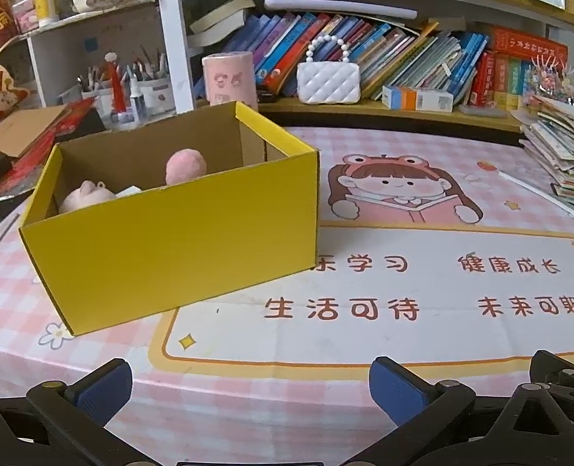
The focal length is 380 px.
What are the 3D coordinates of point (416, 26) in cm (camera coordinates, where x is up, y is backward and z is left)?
(45.7, -70.3, -29.1)

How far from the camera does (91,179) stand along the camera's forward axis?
41.5 centimetres

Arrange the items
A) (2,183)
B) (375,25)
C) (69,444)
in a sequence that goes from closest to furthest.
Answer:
(69,444) → (2,183) → (375,25)

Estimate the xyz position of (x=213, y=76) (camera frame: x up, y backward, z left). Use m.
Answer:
(0.267, -0.585, 0.117)

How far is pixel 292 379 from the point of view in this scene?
10.07 inches

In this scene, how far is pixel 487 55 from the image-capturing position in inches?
26.61

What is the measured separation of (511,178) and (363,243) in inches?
13.67

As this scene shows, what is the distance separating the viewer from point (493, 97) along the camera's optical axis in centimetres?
76.9

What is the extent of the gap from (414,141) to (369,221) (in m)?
0.32

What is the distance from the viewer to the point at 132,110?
0.80 meters

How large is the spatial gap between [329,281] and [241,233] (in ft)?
0.32

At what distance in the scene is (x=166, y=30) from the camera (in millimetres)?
635

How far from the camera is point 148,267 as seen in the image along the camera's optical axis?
11.15 inches

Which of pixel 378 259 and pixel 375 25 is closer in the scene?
pixel 378 259

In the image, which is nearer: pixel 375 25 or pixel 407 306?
pixel 407 306

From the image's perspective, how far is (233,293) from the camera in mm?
334

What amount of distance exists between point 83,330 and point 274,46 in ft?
2.20

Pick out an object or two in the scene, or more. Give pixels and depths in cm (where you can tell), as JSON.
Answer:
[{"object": "yellow cardboard box", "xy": [176, 246], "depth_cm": 28.4}, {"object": "pale pink plush toy", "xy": [88, 196]}, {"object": "pink plush ball", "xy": [186, 166], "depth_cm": 38.4}, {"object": "pink checked tablecloth", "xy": [402, 326], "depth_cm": 29.6}]
